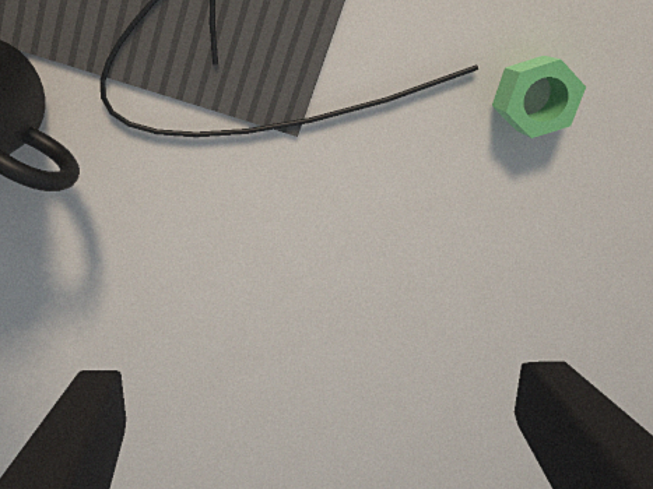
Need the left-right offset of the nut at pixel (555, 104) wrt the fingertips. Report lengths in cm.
right 15.9

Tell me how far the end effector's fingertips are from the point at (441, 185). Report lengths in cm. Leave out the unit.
27.9

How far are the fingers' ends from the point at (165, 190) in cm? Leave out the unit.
26.6

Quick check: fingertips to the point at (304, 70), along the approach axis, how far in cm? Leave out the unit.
25.2

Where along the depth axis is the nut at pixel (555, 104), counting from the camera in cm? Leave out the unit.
33.4

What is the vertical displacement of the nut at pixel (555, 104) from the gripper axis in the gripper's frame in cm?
up 0.7

